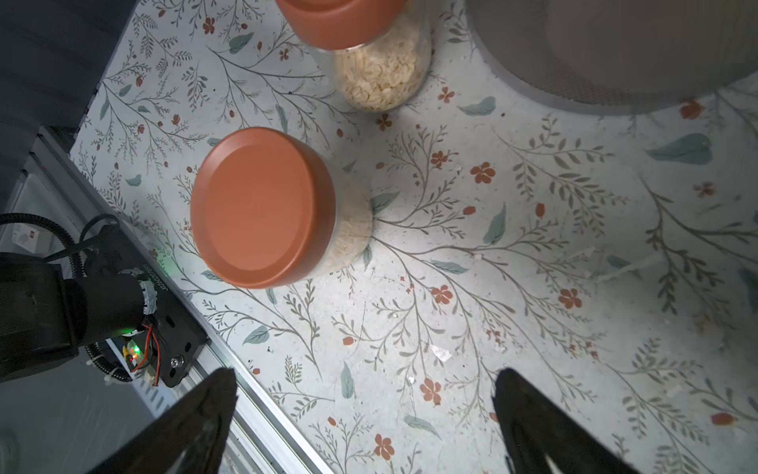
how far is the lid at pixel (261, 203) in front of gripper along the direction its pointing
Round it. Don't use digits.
six centimetres
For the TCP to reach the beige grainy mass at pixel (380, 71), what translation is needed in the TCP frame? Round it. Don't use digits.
one centimetre to the right / ten centimetres up / fifteen centimetres forward
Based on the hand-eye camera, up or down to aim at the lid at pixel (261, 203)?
up
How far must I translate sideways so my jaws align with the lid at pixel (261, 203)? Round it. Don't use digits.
five centimetres to the left
